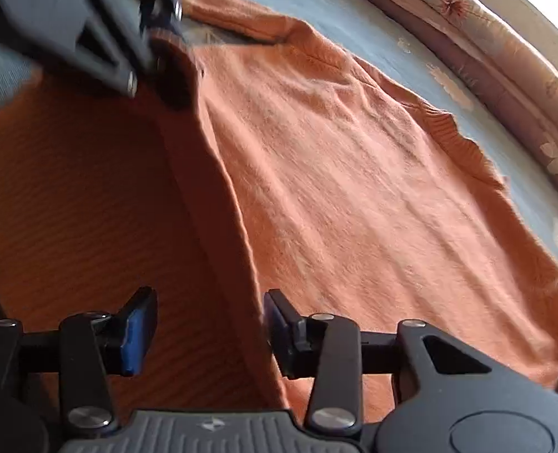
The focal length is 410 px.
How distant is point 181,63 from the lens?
164 mm

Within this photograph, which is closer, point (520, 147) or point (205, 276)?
point (205, 276)

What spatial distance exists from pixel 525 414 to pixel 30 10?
0.495 feet

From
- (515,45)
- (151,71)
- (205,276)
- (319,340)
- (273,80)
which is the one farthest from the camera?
(515,45)

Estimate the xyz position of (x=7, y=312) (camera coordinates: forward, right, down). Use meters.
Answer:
(0.153, -0.119, 0.041)

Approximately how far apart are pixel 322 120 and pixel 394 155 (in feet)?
0.310

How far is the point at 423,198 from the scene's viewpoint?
1.306 feet

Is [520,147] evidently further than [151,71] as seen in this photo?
Yes

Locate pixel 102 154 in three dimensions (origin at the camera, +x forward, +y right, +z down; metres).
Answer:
(0.215, -0.098, -0.040)

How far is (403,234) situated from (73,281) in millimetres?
255

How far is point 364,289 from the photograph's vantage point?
0.268 m

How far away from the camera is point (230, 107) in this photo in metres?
0.321

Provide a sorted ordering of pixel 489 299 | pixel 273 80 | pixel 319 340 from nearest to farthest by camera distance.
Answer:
pixel 319 340 → pixel 489 299 → pixel 273 80

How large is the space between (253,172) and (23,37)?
0.196 metres

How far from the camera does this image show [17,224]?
17.6 cm

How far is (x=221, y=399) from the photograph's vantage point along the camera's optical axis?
0.570 feet

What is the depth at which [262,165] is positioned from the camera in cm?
29.3

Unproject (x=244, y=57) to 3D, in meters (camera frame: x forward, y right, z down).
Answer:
(0.382, -0.030, -0.166)

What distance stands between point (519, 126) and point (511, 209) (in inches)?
24.33

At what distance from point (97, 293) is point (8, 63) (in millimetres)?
196

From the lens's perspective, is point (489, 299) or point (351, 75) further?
point (351, 75)

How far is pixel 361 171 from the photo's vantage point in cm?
36.3

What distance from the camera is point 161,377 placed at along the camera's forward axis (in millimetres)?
168
